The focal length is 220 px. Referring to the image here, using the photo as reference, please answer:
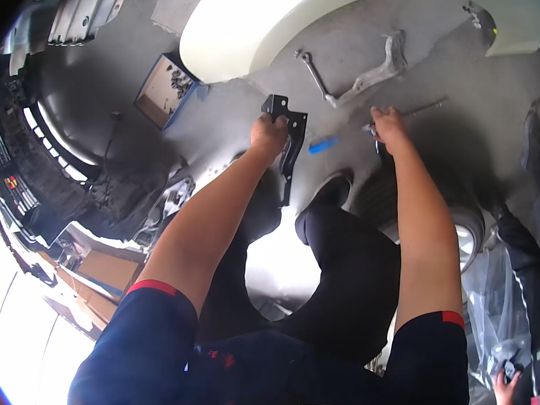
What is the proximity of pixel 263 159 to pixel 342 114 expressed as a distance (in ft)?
1.138

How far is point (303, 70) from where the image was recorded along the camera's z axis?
523mm

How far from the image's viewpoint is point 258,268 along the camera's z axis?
1.245 meters

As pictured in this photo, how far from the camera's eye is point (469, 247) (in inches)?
20.67

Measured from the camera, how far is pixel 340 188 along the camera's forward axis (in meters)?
0.695

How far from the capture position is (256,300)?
4.070ft

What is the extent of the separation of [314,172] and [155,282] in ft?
2.031

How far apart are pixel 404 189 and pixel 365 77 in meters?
0.369

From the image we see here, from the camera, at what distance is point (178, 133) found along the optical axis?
2.289ft

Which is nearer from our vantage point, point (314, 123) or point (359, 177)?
point (314, 123)

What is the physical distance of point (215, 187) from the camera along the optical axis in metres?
0.304

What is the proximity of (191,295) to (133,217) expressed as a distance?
0.533 meters

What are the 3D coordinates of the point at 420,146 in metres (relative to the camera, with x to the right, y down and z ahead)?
(0.493, -0.193, 0.572)

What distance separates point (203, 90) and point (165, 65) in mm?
174

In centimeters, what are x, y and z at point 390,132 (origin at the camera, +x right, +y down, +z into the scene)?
(24.2, -14.6, 37.3)

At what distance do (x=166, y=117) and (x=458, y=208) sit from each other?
1019mm

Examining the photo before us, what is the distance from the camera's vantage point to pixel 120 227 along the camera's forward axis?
23.11 inches

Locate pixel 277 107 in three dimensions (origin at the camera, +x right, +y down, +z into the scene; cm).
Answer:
(1.3, -21.4, 45.0)

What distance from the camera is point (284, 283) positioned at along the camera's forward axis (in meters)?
1.330
